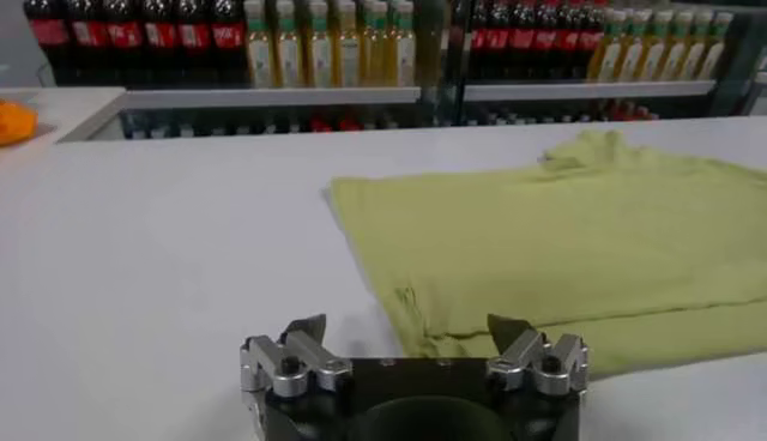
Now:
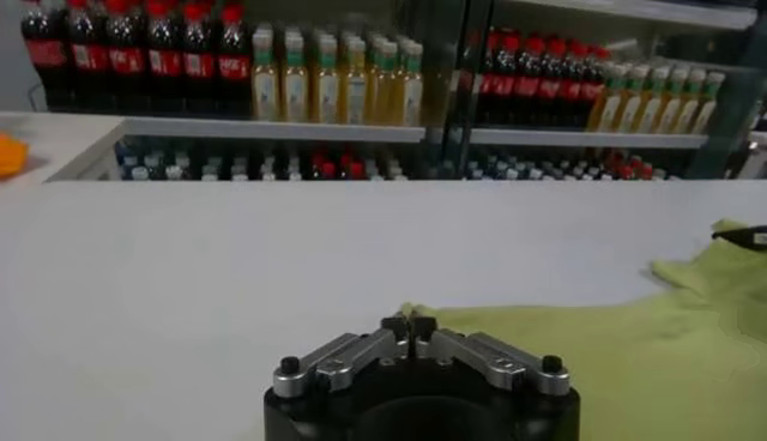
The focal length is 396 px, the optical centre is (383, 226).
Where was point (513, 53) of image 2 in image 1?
[506, 5]
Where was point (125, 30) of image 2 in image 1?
[121, 5]
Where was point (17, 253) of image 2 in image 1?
[33, 199]
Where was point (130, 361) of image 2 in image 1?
[129, 273]
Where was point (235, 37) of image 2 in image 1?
[227, 6]
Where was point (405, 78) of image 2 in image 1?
[397, 37]
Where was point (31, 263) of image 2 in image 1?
[45, 205]
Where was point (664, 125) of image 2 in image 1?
[668, 71]
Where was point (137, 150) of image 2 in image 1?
[144, 125]
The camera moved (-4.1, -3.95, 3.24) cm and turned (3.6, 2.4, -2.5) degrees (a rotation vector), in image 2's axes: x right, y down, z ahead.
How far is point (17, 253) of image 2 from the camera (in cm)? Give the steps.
Same point in image 1: (33, 199)
Lens distortion: small
With the camera's turn undone = (33, 199) rotated by (-3.6, -2.4, 2.5) degrees = (5, 207)
Parallax in y = 207 - 253 = -46 px
Pixels from centre = 207 - 226 = -19 px
Depth = (focal length × move down - pixels from centre × move ahead) / parallax = (396 × (-3.95) - (-19) × 3.24) / (-46) = (-1564.2 - (-61.56)) / (-46) = -1502.64 / (-46) = 32.7 cm
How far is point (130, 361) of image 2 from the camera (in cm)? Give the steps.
Same point in image 1: (129, 273)
Lens distortion: small
With the camera's turn undone = (129, 273) rotated by (-3.6, -2.4, 2.5) degrees = (100, 288)
Parallax in y = 288 - 361 = -73 px
Pixels from centre = 288 - 226 = 62 px
Depth = (focal length × move down - pixels from centre × move ahead) / parallax = (396 × (-3.95) - 62 × 3.24) / (-73) = (-1564.2 - 200.88) / (-73) = -1765.08 / (-73) = 24.2 cm
